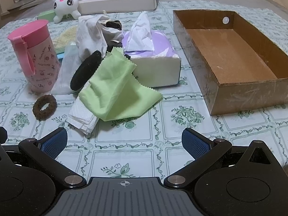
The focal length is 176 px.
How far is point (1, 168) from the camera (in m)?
0.057
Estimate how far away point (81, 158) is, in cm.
22.8
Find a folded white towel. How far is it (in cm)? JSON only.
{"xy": [83, 117], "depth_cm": 25.3}
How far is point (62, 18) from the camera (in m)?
0.702
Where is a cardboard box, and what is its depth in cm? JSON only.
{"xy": [240, 58], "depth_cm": 35.4}
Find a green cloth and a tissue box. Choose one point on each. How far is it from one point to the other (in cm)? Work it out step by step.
Green cloth: at (118, 86), depth: about 25.0 cm
Tissue box: at (156, 63), depth: about 28.3 cm
Offset across the image: about 7.1 cm
Depth offset = 28.3 - 25.0 = 3.3 cm
Distance = sqrt(offset across the image^2 + depth offset^2) = sqrt(7.1^2 + 3.3^2) = 7.8 cm
